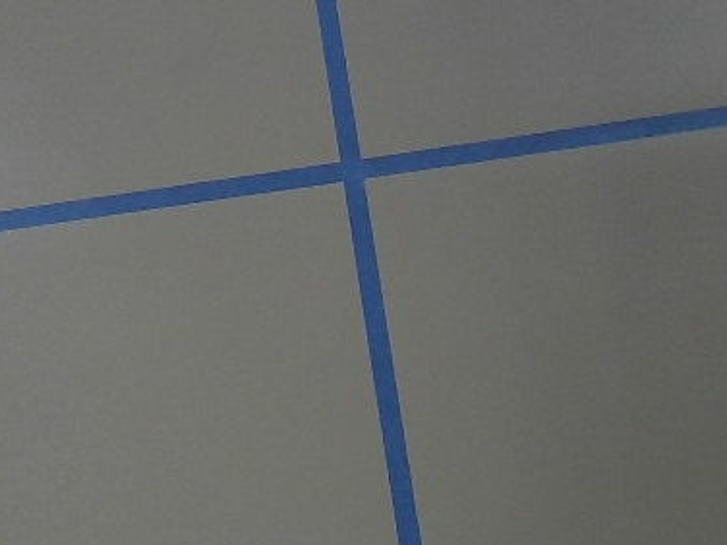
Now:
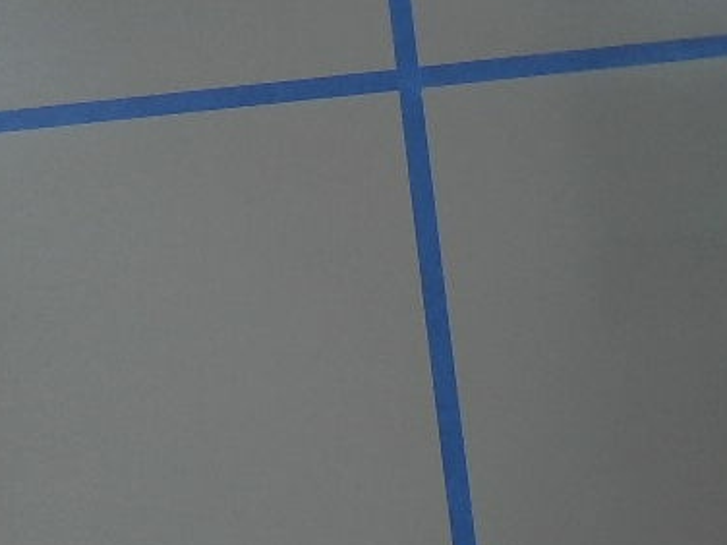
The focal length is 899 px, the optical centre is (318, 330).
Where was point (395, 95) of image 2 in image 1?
[339, 185]
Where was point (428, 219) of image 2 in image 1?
[374, 301]
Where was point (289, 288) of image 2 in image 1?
[246, 371]
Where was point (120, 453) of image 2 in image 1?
[91, 534]
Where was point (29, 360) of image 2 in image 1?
[3, 449]
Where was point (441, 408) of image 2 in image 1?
[394, 480]
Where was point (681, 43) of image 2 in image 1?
[604, 127]
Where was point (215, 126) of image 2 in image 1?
[173, 221]
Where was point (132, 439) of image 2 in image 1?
[102, 521]
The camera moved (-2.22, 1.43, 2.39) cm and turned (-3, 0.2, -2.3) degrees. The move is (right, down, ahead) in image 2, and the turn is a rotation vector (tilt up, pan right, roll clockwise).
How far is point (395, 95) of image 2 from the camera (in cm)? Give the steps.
Match in image 1: (339, 185)
Lens distortion: small
Corrected for the turn = (339, 185) rotated by (3, -0.2, 2.3) degrees = (343, 137)
Shift in x = 343 - 395 = -52 px
Pixels from centre = 343 - 318 = 25 px
Depth = (focal length * move right - pixels from centre * move ahead) / shift = (899 * (-2.22) - 25 * 2.39) / (-52) = (-1995.78 - 59.75) / (-52) = -2055.53 / (-52) = 39.5 cm
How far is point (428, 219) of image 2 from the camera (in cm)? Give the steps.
Match in image 1: (374, 301)
Lens distortion: small
Corrected for the turn = (374, 301) rotated by (3, -0.2, 2.3) degrees = (373, 256)
Shift in x = 373 - 428 = -55 px
Pixels from centre = 373 - 318 = 55 px
Depth = (focal length * move right - pixels from centre * move ahead) / shift = (899 * (-2.22) - 55 * 2.39) / (-55) = (-1995.78 - 131.45) / (-55) = -2127.23 / (-55) = 38.7 cm
